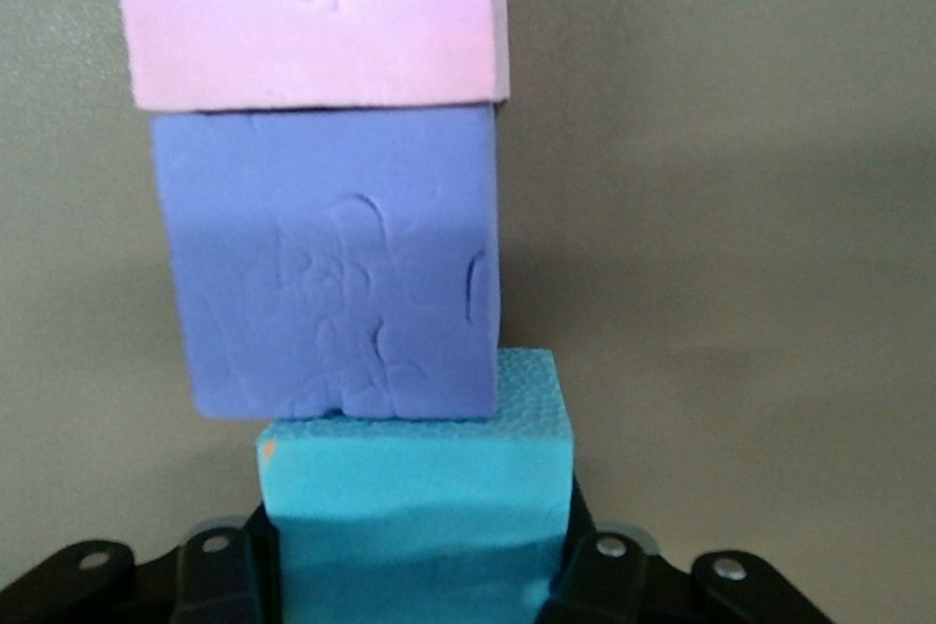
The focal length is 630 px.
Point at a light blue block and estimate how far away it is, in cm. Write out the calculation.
Location: (422, 528)
Edge pixels: (277, 525), (570, 493)
Span in the image = √((570 − 277)² + (525 − 493)²) = 295 px
Physical span ≈ 5.7 cm
Depth = focal length × physical span / span in the image = 630 × 5.7 / 295 = 12.2 cm
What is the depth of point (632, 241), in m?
0.165
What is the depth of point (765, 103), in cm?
15.4
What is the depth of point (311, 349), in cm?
11.6
